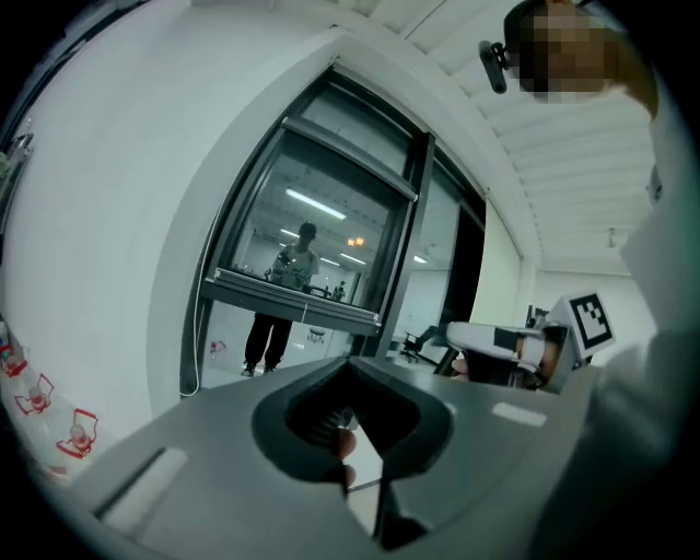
I need to know which is nearer the camera, pixel x=339, y=319 or pixel x=392, y=198. -> pixel x=339, y=319
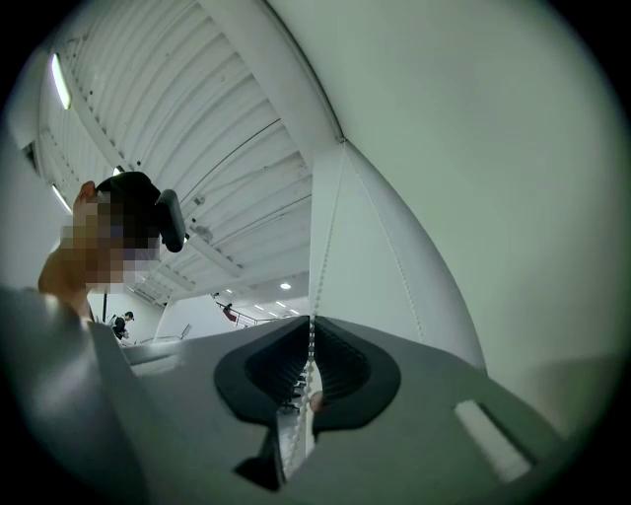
I need to know which is nearer the camera, pixel x=195, y=203 or pixel x=211, y=281. -> pixel x=195, y=203
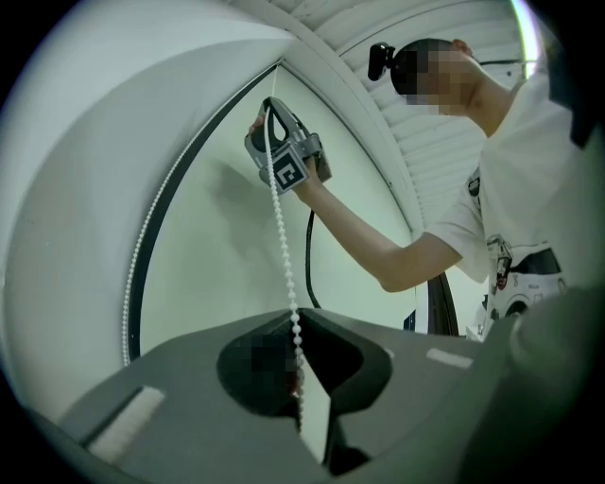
I need to know which is nearer the camera, pixel x=374, y=222 or pixel x=258, y=220. -> pixel x=258, y=220
